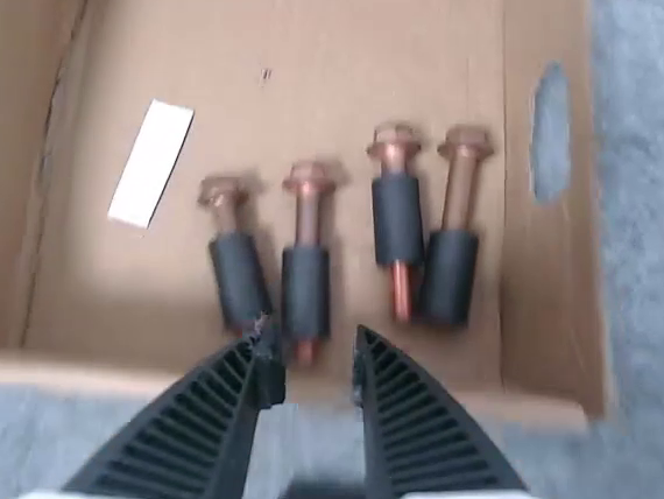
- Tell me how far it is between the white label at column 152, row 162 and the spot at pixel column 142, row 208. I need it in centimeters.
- 1.9 centimetres
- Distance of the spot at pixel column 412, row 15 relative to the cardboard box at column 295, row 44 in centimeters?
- 5.2 centimetres
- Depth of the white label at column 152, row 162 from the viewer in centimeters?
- 21.3 centimetres
